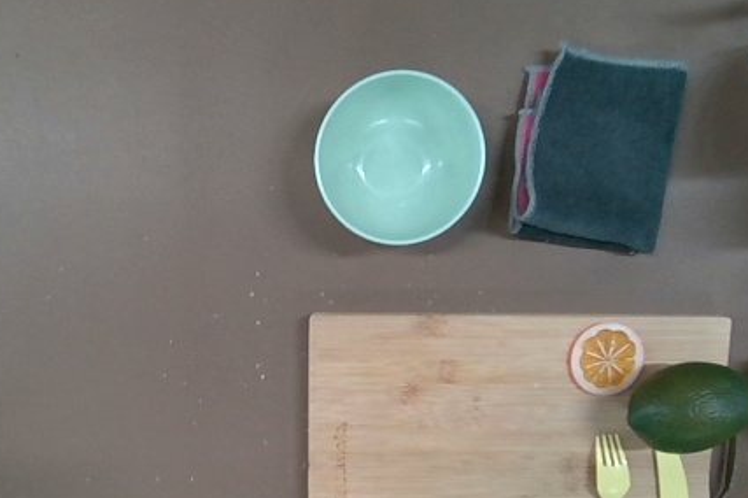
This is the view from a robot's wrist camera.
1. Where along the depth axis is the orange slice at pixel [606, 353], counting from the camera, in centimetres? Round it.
I'd say 53 cm.
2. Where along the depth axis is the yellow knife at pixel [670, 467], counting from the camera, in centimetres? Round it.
I'd say 54 cm.
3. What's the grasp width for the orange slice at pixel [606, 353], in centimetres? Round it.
6 cm or so.
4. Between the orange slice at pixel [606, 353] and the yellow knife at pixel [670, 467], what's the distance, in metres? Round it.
Approximately 0.11 m.
